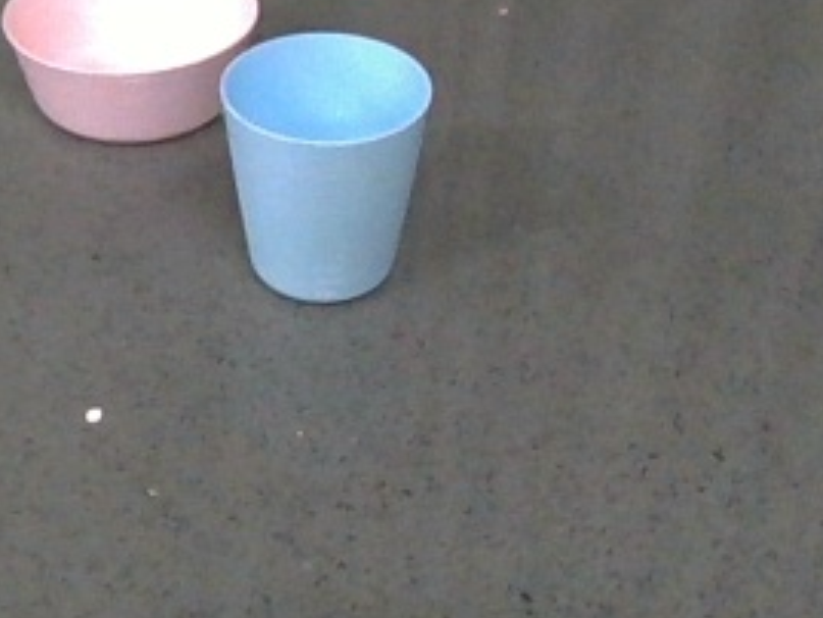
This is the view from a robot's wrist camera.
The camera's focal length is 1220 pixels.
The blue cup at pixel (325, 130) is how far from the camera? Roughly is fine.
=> 19 inches
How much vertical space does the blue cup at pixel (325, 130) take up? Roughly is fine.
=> 3 inches
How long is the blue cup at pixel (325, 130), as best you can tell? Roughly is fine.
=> 4 inches
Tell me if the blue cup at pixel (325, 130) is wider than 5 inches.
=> Nope
